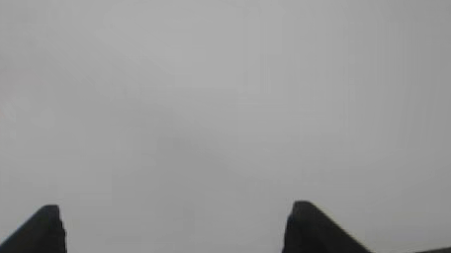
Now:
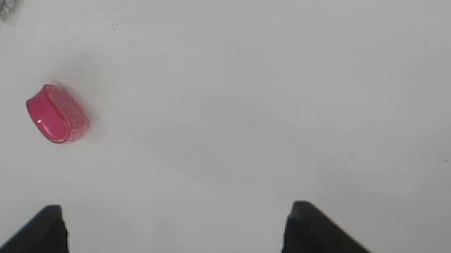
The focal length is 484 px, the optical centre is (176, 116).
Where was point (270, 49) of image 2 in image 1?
[160, 54]
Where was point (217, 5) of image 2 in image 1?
[111, 12]
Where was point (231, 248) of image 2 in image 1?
[121, 250]
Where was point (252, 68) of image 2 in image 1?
[144, 71]
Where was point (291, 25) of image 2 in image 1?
[179, 32]
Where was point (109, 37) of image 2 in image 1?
[6, 37]
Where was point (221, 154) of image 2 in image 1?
[112, 153]
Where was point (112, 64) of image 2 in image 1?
[7, 63]
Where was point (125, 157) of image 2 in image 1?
[15, 156]
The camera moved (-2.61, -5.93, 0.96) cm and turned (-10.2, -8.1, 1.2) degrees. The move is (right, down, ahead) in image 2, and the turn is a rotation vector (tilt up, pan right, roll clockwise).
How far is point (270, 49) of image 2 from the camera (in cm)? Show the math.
Same point in image 1: (160, 54)
Lens distortion: small
Without the rotation = (160, 54) rotated by (10.2, 8.1, -1.2) degrees = (227, -38)
Disparity in y = -38 - 49 = -87 px
Pixels from centre = -38 - 116 = -154 px
Depth = (focal length × move down - pixels from centre × move ahead) / disparity = (484 × (-5.93) - (-154) × 0.96) / (-87) = (-2870.12 - (-147.84)) / (-87) = -2722.28 / (-87) = 31.3 cm
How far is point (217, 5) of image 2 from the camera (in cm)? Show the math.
Same point in image 1: (111, 12)
Lens distortion: small
Without the rotation = (111, 12) rotated by (10.2, 8.1, -1.2) degrees = (175, -81)
Disparity in y = -81 - 5 = -86 px
Pixels from centre = -81 - 116 = -197 px
Depth = (focal length × move down - pixels from centre × move ahead) / disparity = (484 × (-5.93) - (-197) × 0.96) / (-86) = (-2870.12 - (-189.12)) / (-86) = -2681 / (-86) = 31.2 cm
